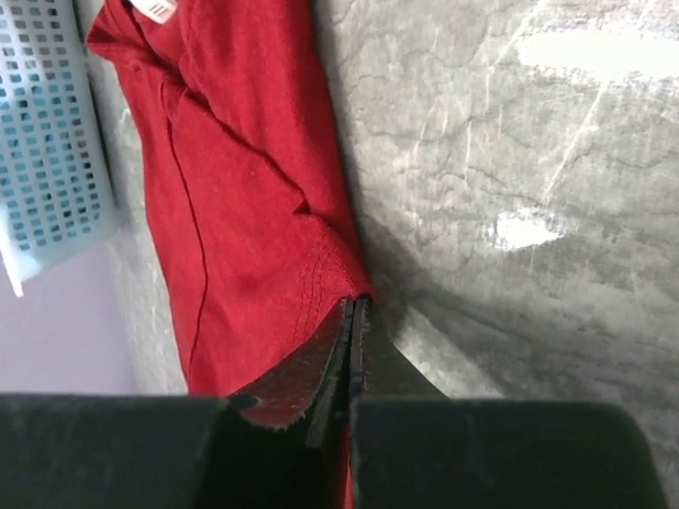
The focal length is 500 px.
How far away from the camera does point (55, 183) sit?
479 mm

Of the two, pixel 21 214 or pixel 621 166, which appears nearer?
pixel 621 166

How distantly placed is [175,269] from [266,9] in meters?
0.219

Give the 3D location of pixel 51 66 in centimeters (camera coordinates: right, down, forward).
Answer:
(-25.3, -16.6, 45.3)

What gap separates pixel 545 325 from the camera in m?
0.112

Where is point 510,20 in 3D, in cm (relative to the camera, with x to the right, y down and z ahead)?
(3.5, -4.8, 10.0)

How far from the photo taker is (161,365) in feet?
1.865

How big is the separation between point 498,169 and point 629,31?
0.039 m

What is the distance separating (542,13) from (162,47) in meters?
0.220

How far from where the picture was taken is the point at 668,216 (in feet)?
0.273

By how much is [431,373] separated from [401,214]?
5.0 cm

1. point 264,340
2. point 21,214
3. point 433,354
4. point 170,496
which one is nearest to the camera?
point 170,496

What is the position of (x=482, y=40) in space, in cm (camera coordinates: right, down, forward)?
(3.1, -4.7, 10.7)

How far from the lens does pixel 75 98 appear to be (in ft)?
1.564

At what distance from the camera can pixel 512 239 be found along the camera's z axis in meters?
0.114

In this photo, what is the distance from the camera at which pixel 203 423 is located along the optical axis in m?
0.034

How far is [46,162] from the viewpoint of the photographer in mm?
469

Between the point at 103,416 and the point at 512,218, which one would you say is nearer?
the point at 103,416

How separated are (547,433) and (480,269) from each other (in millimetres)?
96

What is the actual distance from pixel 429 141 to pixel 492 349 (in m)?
0.056

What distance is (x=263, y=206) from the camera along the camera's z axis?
0.685 ft

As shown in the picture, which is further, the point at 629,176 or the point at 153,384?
the point at 153,384

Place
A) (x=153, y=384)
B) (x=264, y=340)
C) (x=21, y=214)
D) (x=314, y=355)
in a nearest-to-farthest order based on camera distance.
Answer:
(x=314, y=355)
(x=264, y=340)
(x=21, y=214)
(x=153, y=384)
